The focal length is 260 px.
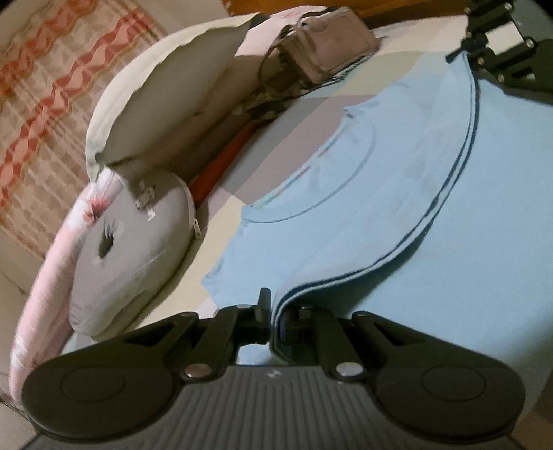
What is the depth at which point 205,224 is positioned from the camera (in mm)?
376

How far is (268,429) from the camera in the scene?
4.0 centimetres

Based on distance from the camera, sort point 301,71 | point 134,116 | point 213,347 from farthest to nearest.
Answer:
point 301,71 > point 134,116 > point 213,347

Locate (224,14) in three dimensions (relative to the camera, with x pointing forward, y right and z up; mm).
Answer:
(1359, -361, 1594)

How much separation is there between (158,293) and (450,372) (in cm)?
36.4

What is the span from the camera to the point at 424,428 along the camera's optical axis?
0.114 feet

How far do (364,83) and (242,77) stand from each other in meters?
0.295

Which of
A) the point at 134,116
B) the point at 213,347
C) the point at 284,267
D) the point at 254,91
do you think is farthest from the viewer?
the point at 254,91

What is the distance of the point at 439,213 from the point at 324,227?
0.320 feet

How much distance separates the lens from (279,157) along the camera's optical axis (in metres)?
0.357

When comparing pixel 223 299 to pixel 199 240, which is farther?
pixel 199 240

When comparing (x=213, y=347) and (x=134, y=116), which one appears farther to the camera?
(x=134, y=116)

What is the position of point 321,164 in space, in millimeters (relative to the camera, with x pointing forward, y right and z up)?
(270, 52, 74)

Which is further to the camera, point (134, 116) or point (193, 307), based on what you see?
point (134, 116)

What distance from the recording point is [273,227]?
0.260 m

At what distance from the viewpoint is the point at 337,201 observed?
223 millimetres

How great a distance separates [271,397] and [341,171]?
22.7 centimetres

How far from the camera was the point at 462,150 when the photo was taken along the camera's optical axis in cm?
14.7

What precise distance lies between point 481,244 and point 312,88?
18.30 inches

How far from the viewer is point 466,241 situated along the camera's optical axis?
125 millimetres

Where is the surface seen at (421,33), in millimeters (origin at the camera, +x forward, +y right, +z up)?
(369, 323, 438)

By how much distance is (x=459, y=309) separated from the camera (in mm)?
107

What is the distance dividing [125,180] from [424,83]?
22.64 inches
